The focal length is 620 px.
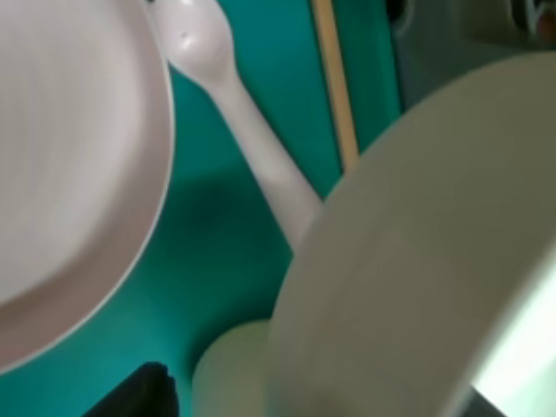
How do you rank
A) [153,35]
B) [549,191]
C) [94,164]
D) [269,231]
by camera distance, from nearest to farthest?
[549,191] → [153,35] → [94,164] → [269,231]

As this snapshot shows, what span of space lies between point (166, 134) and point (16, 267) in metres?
0.07

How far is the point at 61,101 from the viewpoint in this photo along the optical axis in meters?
0.21

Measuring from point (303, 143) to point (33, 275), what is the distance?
0.11 metres

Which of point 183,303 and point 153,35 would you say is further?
point 183,303

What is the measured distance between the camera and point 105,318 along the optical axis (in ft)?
0.81

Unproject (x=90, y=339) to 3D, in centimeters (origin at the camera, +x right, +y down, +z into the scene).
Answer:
(-7.4, 5.1, 24.9)

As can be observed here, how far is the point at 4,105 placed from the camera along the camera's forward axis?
0.676 ft

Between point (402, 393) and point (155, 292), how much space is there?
0.20m

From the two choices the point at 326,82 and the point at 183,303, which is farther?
the point at 183,303

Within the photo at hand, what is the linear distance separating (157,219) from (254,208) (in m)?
0.04

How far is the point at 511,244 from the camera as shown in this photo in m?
0.06

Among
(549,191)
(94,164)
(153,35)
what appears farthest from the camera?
(94,164)

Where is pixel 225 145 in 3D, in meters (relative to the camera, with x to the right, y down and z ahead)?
(-0.019, -0.024, 0.232)

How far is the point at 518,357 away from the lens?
0.494 ft

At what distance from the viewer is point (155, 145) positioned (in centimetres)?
21.0

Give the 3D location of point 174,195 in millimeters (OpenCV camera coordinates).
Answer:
(-39, -5, 235)

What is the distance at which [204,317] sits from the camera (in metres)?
0.26

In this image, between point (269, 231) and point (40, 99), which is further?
point (269, 231)

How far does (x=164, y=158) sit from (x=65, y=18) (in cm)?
5.5

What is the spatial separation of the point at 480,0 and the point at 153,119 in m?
0.11

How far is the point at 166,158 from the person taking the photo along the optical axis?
0.684 ft

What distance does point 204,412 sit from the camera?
0.23 meters
